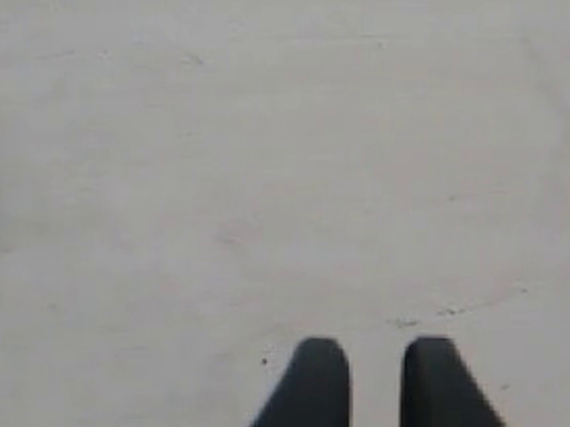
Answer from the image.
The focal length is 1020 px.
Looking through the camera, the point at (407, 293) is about 362 mm away.
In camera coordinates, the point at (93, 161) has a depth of 439 mm.
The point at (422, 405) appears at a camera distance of 99 mm.
